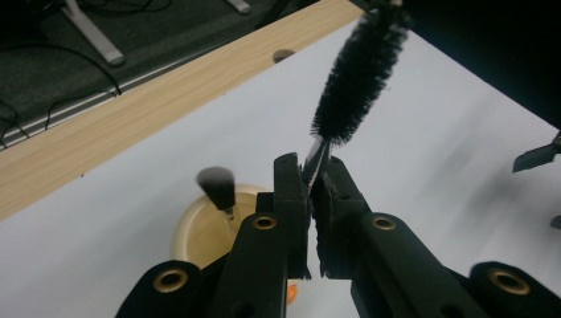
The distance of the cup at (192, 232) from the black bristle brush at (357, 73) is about 0.184 m.
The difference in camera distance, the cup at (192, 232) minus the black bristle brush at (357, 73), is 0.143 m.
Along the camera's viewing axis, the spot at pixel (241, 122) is 0.386 m out.
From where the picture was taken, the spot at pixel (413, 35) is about 0.550 m away.
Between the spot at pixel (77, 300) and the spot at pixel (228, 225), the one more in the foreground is the spot at pixel (228, 225).
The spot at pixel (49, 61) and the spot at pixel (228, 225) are 1.429 m apart.
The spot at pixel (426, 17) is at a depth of 0.641 m.
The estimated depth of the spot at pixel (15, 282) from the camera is 0.259 m.
